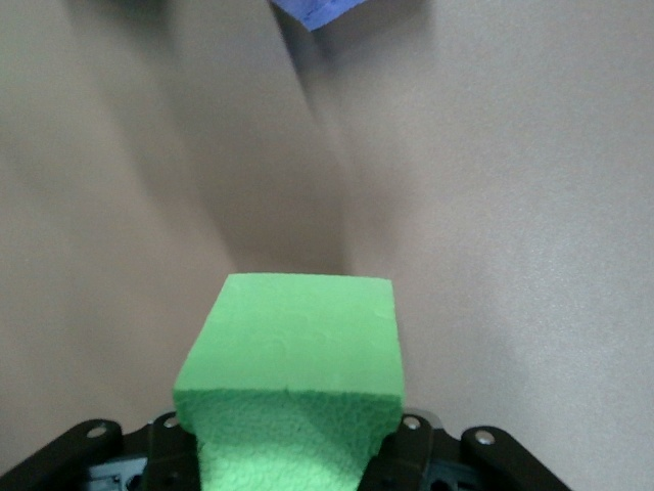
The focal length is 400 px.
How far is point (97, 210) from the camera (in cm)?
23.9
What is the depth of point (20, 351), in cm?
29.2
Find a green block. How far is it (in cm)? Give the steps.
Location: (289, 389)
Edges: (176, 382), (403, 382)
Size in the image = 403 − 176 = 227 px
True size ≈ 5.8 cm
Distance from the camera = focal length × true size ÷ size in the image = 400 × 5.8 ÷ 227 = 10.2 cm
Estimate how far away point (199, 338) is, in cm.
11.6
